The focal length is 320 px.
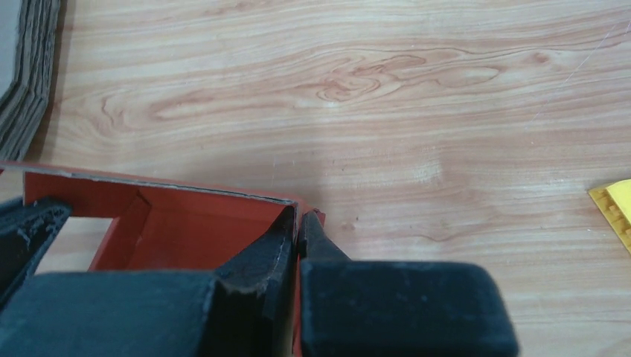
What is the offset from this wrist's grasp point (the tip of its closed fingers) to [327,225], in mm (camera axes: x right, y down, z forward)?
(16, 15, 67)

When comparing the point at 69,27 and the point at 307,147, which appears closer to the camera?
the point at 307,147

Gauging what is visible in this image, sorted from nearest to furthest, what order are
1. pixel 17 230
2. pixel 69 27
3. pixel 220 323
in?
1. pixel 220 323
2. pixel 17 230
3. pixel 69 27

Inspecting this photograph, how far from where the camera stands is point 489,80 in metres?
0.226

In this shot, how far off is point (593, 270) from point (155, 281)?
10.11 inches

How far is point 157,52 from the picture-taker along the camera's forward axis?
25.3cm

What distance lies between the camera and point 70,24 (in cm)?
26.5

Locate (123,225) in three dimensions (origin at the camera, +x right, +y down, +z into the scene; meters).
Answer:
(-0.118, 0.031, 0.198)

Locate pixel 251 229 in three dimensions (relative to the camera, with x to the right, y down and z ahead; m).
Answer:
(-0.040, 0.034, 0.207)

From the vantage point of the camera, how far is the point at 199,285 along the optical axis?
36 millimetres

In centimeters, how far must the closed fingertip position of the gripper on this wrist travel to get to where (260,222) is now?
6.5

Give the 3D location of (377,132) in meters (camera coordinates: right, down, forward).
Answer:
(0.046, -0.031, 0.226)

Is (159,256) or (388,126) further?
(388,126)

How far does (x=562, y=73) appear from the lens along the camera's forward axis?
0.223 m

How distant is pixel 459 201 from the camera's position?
0.212 metres

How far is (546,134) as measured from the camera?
215 millimetres

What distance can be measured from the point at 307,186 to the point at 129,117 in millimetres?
149

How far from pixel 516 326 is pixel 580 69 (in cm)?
18.1

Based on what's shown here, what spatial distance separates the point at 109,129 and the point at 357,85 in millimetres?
193

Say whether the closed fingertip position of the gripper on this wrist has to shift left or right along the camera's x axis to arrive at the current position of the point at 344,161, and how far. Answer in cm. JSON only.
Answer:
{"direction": "right", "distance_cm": 2.8}

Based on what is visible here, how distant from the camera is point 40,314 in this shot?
3.2 cm

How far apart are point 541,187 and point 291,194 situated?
16.7 cm

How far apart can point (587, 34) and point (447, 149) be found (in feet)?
0.435

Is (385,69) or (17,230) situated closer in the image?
(17,230)

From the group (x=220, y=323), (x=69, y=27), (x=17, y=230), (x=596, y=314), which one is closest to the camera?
(x=220, y=323)

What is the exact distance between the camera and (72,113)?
0.249 metres

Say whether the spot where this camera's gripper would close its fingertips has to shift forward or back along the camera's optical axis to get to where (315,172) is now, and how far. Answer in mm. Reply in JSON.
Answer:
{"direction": "forward", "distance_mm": 75}
